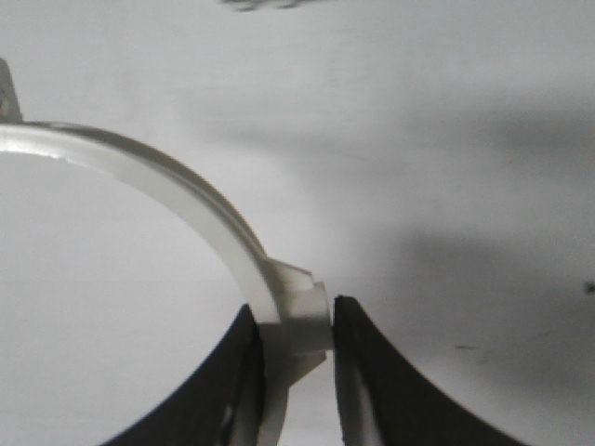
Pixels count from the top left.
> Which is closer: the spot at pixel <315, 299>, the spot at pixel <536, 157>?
the spot at pixel <315, 299>
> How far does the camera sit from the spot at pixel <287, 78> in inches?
7.8 inches
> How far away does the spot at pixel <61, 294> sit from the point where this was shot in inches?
9.0 inches
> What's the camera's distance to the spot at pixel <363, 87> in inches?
7.6 inches
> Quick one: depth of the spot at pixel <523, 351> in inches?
7.7 inches
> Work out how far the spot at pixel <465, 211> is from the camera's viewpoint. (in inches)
7.6 inches
